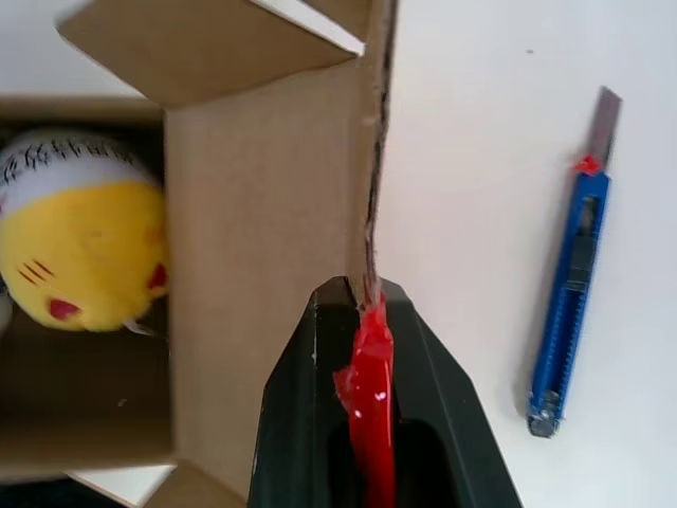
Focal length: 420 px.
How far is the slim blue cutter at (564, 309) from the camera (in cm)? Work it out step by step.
True size ≈ 17.1 cm
Edges: (538, 436), (610, 90)
Size in pixels = √((610 − 538)² + (436 − 90)²) = 353 px
Distance from the camera = focal length × true size ÷ size in pixels = 420 × 17.1 ÷ 353 = 20.3 cm
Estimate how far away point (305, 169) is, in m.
0.115
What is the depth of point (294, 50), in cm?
10.7
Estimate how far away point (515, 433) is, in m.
0.215
